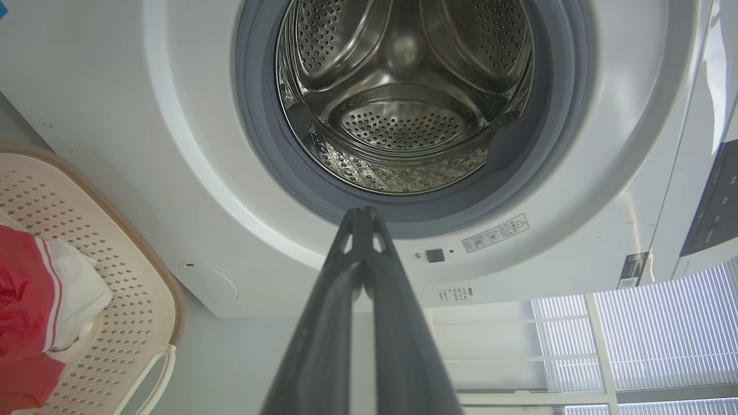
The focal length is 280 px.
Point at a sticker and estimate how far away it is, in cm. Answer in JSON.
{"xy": [514, 226], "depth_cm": 35.0}
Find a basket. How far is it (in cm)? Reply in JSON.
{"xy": [55, 206], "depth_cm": 31.6}
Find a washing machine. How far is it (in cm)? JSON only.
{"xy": [403, 105], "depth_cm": 67.3}
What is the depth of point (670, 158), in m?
0.260
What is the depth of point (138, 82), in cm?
28.7
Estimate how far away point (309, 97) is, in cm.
68.7
